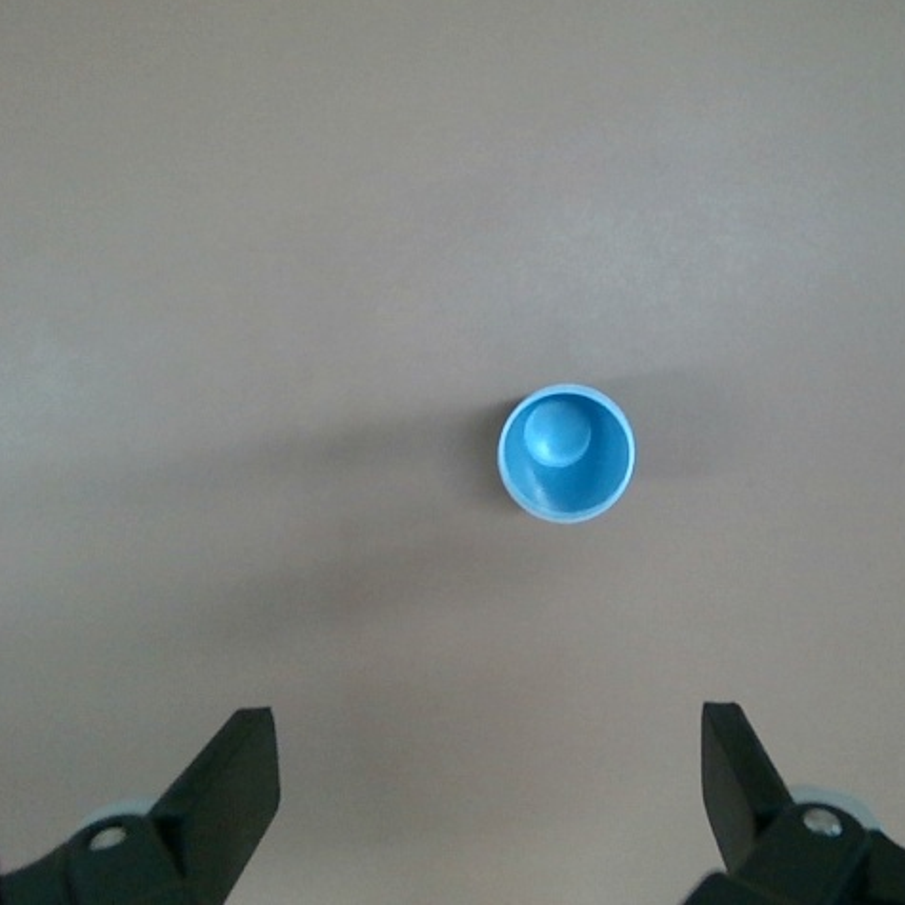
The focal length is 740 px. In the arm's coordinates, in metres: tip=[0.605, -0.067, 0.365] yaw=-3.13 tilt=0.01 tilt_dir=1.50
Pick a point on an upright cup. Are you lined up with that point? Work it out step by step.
Upright cup: at (568, 456)
Where the gripper would land: (516, 487)
Gap right in the picture ≈ 0.035 m
Gap up in the picture ≈ 0.009 m
Picture right, in the arm's axes = (cos(yaw), sin(yaw)) = (cos(-3.13), sin(-3.13)) = (-1.000, -0.012)
Picture up, in the arm's axes = (-sin(yaw), cos(yaw)) = (0.012, -1.000)
Move = gap right × picture right + gap up × picture up = 0.035 × (-1.000, -0.012) + 0.009 × (0.012, -1.000) = (-0.035, -0.009) m
Goal = tip + move = (0.605, -0.067) + (-0.035, -0.009) = (0.570, -0.076) m
Length of the move = √((-0.035)² + (-0.009)²) = 0.036 m
Lined up (within 0.02 m)? 0.036 ≥ 0.02, so no
